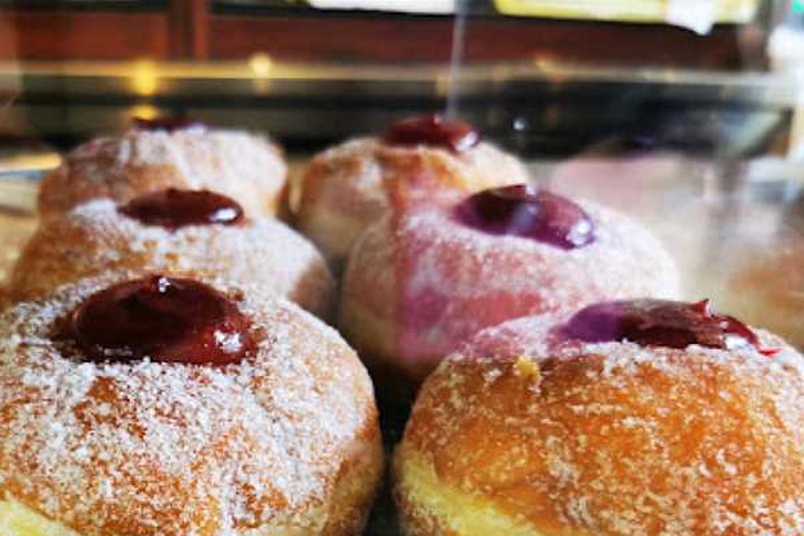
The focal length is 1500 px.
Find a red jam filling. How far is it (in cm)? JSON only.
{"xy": [662, 324], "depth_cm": 31.2}
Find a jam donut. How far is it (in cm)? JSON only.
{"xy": [152, 449], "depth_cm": 29.2}
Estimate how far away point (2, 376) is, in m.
0.310
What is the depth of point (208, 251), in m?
0.389
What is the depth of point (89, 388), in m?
0.299
